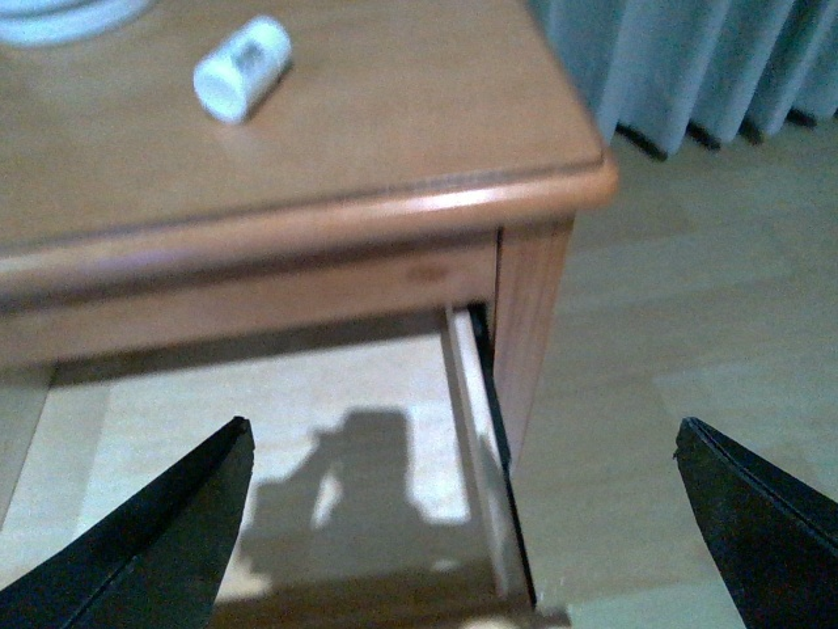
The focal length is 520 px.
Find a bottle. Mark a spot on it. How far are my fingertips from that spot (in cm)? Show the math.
Where the fingertips would meet: at (460, 438), depth ≈ 10.0 cm
Bottle: at (242, 68), depth ≈ 25.9 cm
Ahead = object depth − fingertip depth = 25.9 − 10.0 = 15.9 cm
Right of the fingertips ≈ -9.6 cm
Down from the fingertips ≈ -14.9 cm
Distance = √(ahead² + right² + down²) = √(15.9² + (-9.6)² + (-14.9)²) = 23.8 cm
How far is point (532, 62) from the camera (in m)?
0.290
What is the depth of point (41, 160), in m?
0.272
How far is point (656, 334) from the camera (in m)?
0.767
